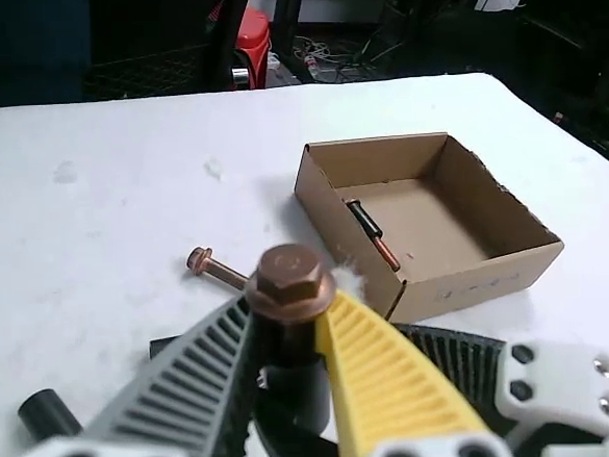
> How far is the point at column 161, row 314 to the bolt at column 285, row 279 (metres)? A rough figure will do.
0.19 m
> Which of the two, the point at column 489, row 146 or the bolt at column 285, row 279, is further from the camera?
the point at column 489, row 146
> At what distance from the camera does the point at column 458, row 159 appear (metres)? A rough figure will do.
0.42 m
> Please report the distance between the lens and the point at column 242, row 136. I need it in metres. A rough figure will do.
0.44 m
> By how much does the camera's distance to the point at column 411, row 11 exceed its distance to the point at column 274, row 383 (metres)? A rough figure will do.
1.90 m
> The point at column 577, row 28 is how far from the camera (metres)? A rough figure will do.
1.42 m
> Estimate how far from the lens the point at column 161, row 314 is. I need it in metres. A rough figure will do.
0.28 m
